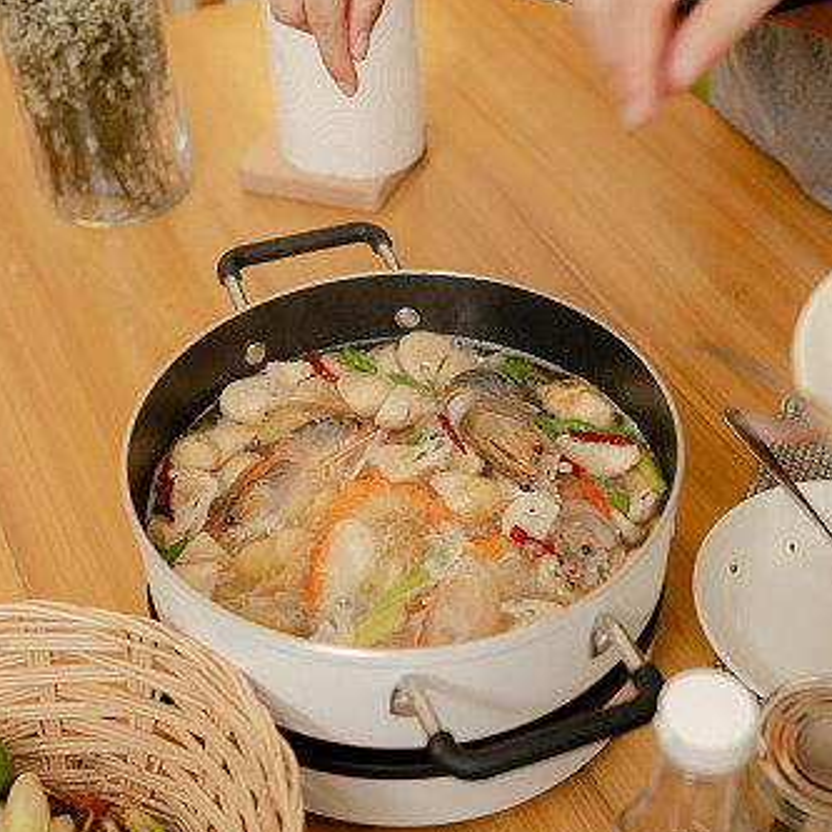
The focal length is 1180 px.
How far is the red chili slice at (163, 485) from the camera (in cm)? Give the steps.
Edge pixels: (166, 456), (161, 514)
True size ≈ 4.5 cm
Size in pixels = sqrt((166 - 161)^2 + (514 - 456)^2) = 58 px
Depth = focal length * true size / size in pixels = 1180 * 4.5 / 58 = 91.6 cm
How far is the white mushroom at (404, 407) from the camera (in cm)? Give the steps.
Edge pixels: (377, 412), (434, 411)
True size ≈ 4.8 cm
Size in pixels = sqrt((434 - 377)^2 + (412 - 411)^2) = 57 px
Depth = focal length * true size / size in pixels = 1180 * 4.8 / 57 = 99.4 cm
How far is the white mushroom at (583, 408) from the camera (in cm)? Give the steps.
Edge pixels: (539, 393), (616, 413)
True size ≈ 6.5 cm
Size in pixels = sqrt((616 - 539)^2 + (413 - 393)^2) = 80 px
Depth = focal length * true size / size in pixels = 1180 * 6.5 / 80 = 95.9 cm
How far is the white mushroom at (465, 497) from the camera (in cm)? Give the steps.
Edge pixels: (430, 483), (509, 501)
True size ≈ 6.2 cm
Size in pixels = sqrt((509 - 430)^2 + (501 - 483)^2) = 81 px
Depth = focal length * true size / size in pixels = 1180 * 6.2 / 81 = 90.3 cm
